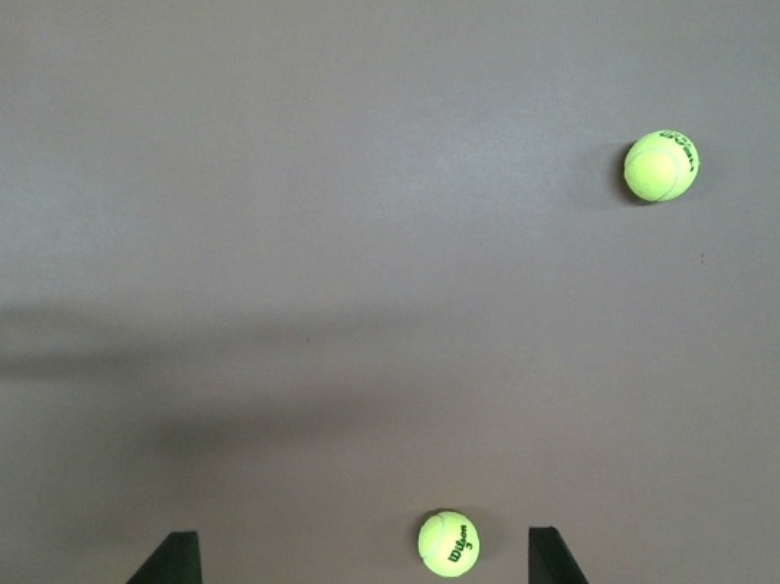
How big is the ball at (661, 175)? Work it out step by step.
Real size ≈ 6.4 cm
Endpoints: (661, 131), (661, 200)
Apparent size = 200 - 131 = 69 px
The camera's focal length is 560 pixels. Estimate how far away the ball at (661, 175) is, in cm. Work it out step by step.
Distance from the camera = focal length · real size / apparent size = 560 · 6.4 / 69 = 51.9 cm
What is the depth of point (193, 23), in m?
0.554
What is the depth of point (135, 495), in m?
0.651
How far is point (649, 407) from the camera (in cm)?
62.2
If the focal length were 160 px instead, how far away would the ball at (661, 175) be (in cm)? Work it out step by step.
Distance from the camera = focal length · real size / apparent size = 160 · 6.4 / 69 = 14.8 cm
